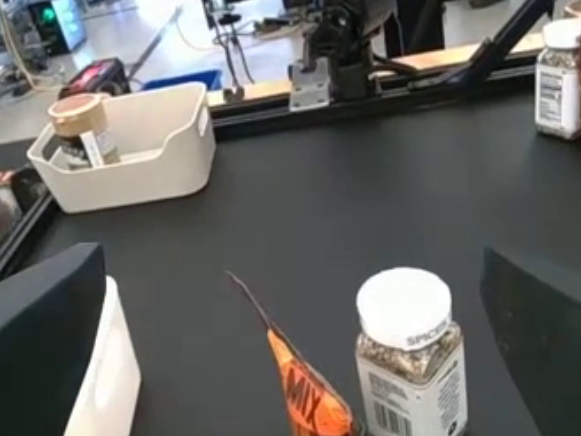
Question: Compared with panning left, does panning the camera right carry less or more chance of the jar blocking the middle of the view?
Options: less | more
Answer: more

Question: If a scanner bar swept this photo starting at its right side, which would it pass over later, the sachet at column 305, row 403 or the jar?
Options: the jar | the sachet
Answer: the sachet

